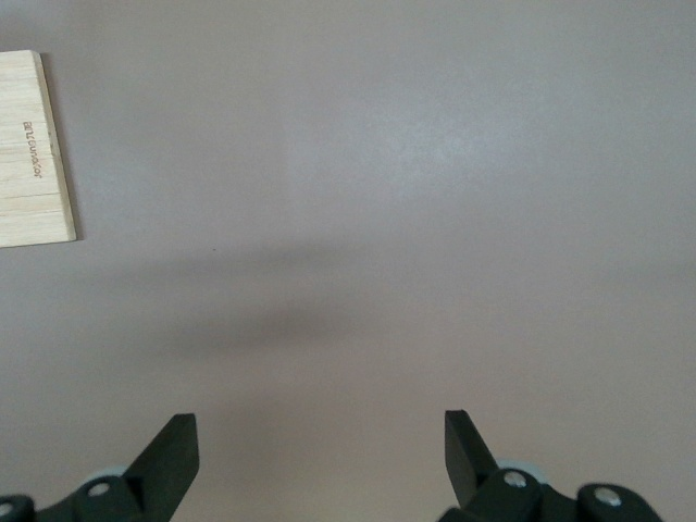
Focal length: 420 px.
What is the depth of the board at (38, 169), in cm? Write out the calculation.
Actual size ≈ 23.4 cm
Opposite edges: (38, 54), (38, 243)
Apparent size = 243 - 54 = 189 px
Depth = focal length × actual size / apparent size = 420 × 23.4 / 189 = 52.0 cm
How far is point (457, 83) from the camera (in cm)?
52.4
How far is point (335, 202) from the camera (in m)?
0.553
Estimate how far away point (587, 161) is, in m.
0.539
